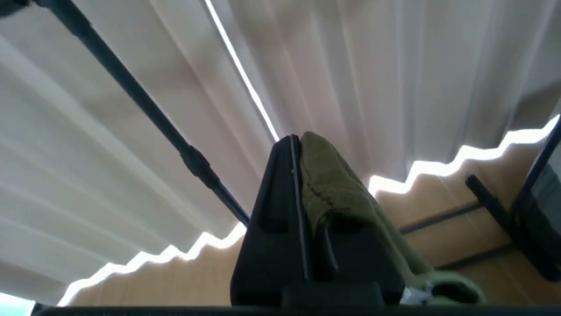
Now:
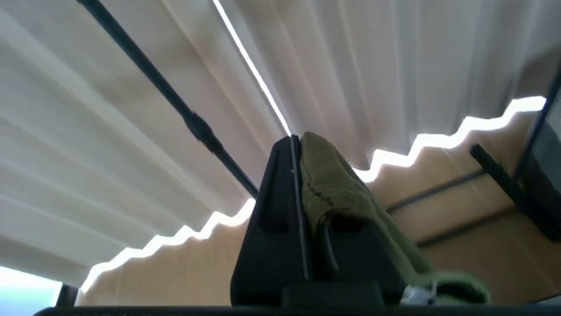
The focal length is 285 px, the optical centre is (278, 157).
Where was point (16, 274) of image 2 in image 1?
out of view
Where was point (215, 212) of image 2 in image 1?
[204, 233]
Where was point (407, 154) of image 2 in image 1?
[403, 181]
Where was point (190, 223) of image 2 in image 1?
[177, 243]
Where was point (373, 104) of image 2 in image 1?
[373, 131]
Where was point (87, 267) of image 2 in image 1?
[65, 284]
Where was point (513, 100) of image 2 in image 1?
[509, 132]
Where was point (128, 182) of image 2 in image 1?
[114, 199]
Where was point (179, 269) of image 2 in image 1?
[163, 290]
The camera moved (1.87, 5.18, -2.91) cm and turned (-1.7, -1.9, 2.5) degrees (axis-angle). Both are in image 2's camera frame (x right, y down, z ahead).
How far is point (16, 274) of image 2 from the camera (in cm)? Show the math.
Match in image 1: out of view, so can't triangulate
Depth ≈ 119.8 cm
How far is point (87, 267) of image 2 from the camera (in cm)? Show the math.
Match in image 1: (65, 284)
Lens distortion: small
Corrected for the turn = (65, 284) rotated by (1.7, 1.9, -2.5) degrees = (87, 280)
Parallax in y = 280 − 267 = 13 px
Pixels from centre = 280 − 157 = 123 px
Depth = (focal length × move down − pixels from centre × move ahead) ÷ parallax = (285 × 5.18 − 123 × (-2.91)) ÷ 13 = (1476.3 − (-357.93)) ÷ 13 = 1834.23 ÷ 13 = 141.1 cm
